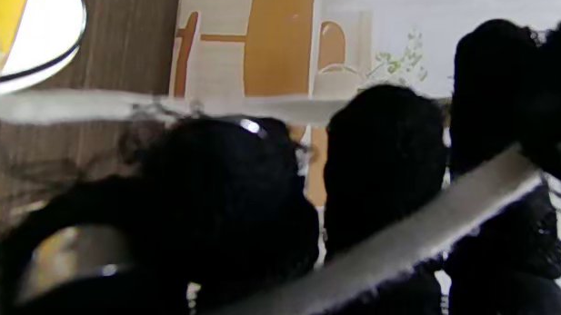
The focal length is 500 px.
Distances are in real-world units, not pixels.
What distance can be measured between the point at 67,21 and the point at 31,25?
0.073ft

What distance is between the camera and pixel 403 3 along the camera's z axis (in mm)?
353

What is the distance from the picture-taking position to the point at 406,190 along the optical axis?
0.084 m

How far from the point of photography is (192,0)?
397mm

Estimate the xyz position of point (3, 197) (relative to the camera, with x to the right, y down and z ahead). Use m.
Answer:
(-0.134, 0.019, 0.259)

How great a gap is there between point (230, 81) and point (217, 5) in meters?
0.063

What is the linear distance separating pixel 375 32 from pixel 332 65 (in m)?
0.041

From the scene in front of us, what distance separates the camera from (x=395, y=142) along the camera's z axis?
0.084m

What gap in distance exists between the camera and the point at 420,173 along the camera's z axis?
84mm

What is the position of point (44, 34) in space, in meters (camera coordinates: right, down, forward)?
(-0.090, -0.048, 0.197)

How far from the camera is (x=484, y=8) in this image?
34.4 centimetres

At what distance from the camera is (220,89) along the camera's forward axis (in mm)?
382

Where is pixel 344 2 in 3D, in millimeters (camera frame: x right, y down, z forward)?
(48, -116, 361)

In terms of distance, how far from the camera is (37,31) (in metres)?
0.194

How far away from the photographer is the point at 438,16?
0.348 metres
